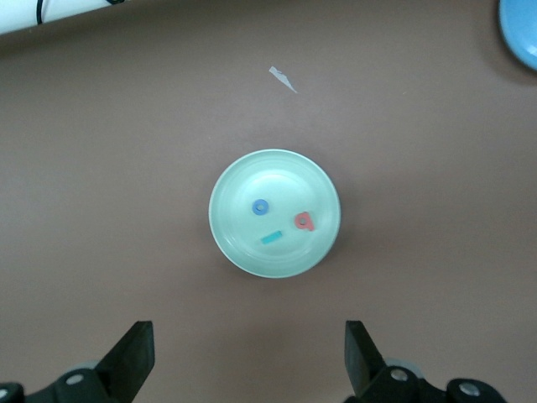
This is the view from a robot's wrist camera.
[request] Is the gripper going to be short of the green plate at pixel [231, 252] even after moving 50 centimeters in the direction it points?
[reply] no
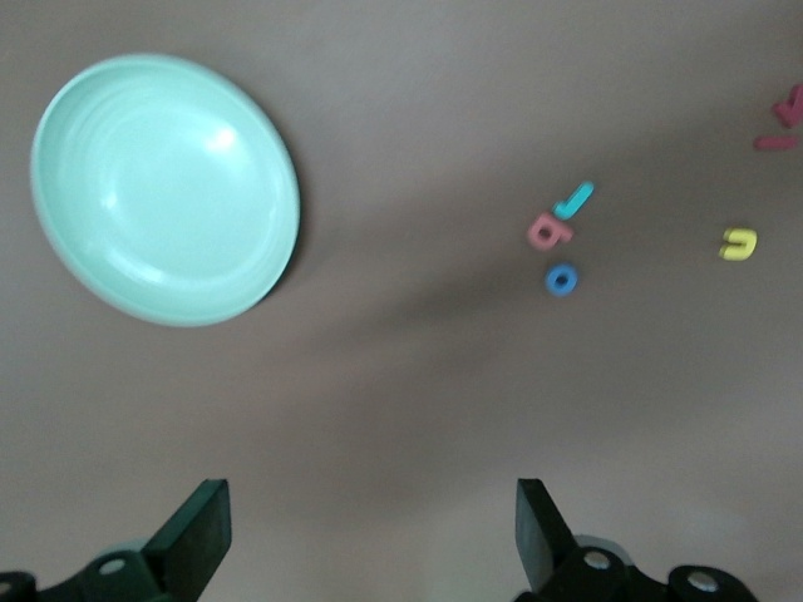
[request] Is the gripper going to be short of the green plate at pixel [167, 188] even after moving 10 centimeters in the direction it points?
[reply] yes
